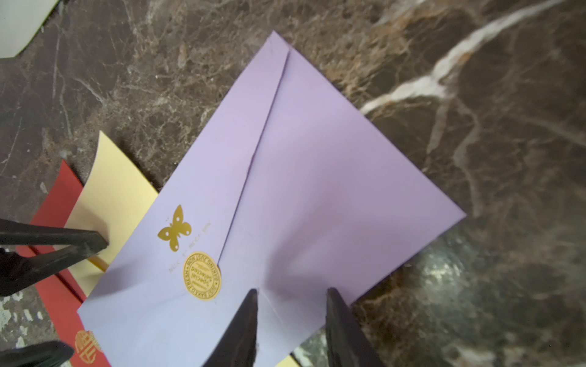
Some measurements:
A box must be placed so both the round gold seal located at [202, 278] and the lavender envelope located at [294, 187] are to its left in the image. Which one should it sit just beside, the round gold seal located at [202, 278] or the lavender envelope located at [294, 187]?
the lavender envelope
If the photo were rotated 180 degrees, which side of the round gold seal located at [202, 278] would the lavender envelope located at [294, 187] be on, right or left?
left
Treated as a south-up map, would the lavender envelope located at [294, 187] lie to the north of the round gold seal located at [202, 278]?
no
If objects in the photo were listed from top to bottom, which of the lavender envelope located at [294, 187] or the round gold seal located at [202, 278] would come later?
the round gold seal
